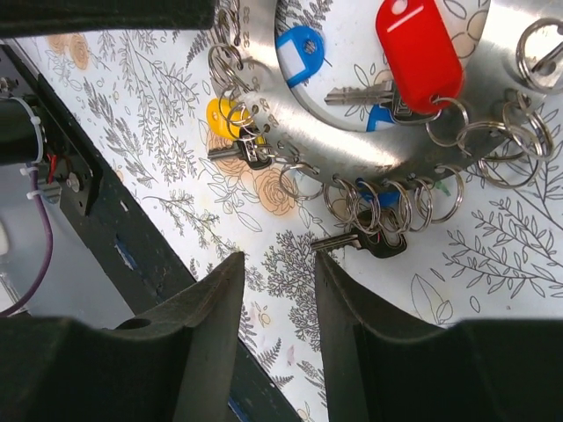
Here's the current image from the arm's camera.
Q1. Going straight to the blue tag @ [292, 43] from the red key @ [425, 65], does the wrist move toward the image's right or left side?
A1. Left

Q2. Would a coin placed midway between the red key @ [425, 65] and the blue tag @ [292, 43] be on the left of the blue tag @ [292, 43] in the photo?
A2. No

